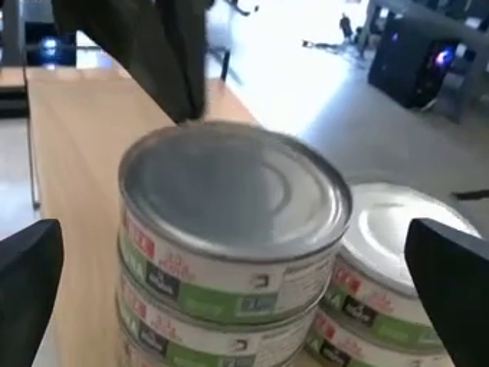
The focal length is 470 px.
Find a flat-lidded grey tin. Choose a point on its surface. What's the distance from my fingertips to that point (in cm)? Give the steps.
Where the fingertips would meet: pixel (250, 248), depth ≈ 10.9 cm
Flat-lidded grey tin: pixel (238, 200), depth ≈ 16.0 cm
Ahead = object depth − fingertip depth = 16.0 − 10.9 = 5.1 cm
Right of the fingertips ≈ 0.1 cm
Down from the fingertips ≈ -0.7 cm
Distance = √(ahead² + right² + down²) = √(5.1² + 0.1² + (-0.7)²) = 5.1 cm
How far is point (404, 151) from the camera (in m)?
2.539
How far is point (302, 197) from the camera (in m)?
0.168
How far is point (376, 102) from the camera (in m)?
3.096
